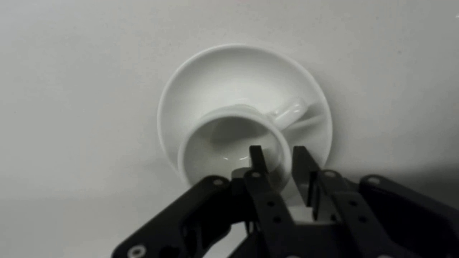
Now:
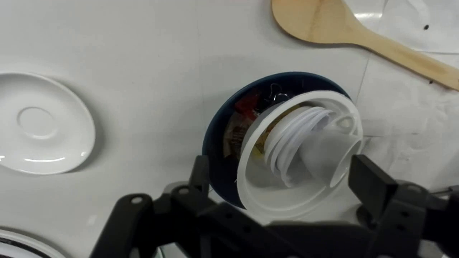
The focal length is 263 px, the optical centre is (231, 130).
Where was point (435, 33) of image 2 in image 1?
out of view
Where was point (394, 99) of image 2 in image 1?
out of view
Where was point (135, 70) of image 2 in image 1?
[415, 23]
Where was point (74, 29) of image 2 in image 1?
out of view
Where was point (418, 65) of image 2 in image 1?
out of view
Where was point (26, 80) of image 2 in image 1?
[237, 61]
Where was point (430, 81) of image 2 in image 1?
out of view
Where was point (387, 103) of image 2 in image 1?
out of view
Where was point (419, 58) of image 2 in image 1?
out of view
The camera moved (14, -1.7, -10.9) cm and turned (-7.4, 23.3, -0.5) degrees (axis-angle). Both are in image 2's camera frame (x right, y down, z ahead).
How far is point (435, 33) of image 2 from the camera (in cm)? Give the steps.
In image 1: out of view, so can't triangulate
Depth by eye ≈ 30.9 cm
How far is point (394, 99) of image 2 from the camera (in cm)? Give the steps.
In image 1: out of view, so can't triangulate
Depth by eye ≈ 34.6 cm
